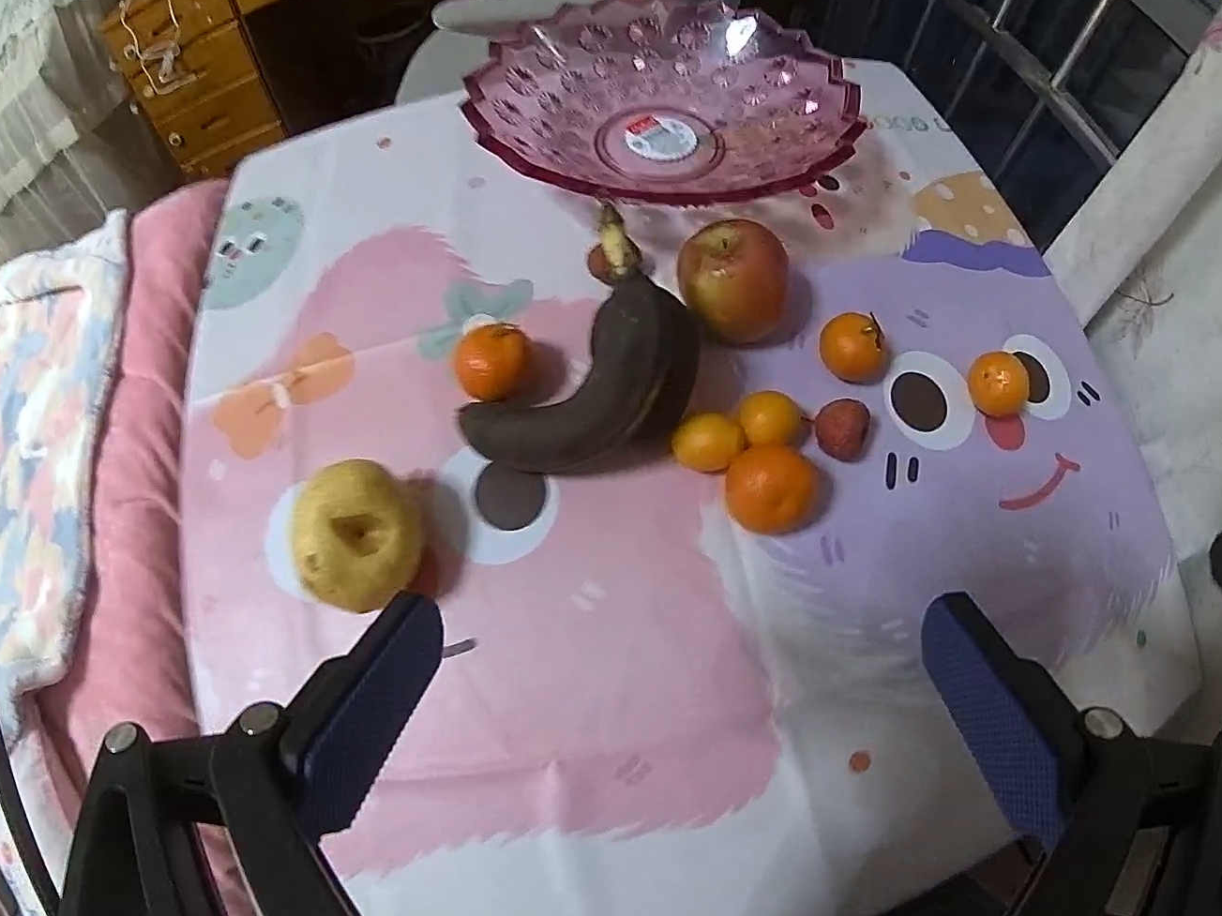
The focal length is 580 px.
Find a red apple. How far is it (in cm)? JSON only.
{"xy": [734, 281], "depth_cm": 29.2}
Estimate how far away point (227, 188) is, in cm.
55.0
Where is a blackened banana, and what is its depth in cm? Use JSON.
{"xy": [606, 397], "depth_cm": 25.9}
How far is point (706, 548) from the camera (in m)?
0.289
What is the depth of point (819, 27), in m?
0.799
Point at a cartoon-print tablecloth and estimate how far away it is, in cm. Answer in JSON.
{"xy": [584, 689], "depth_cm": 25.8}
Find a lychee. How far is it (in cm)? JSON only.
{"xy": [842, 427], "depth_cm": 29.3}
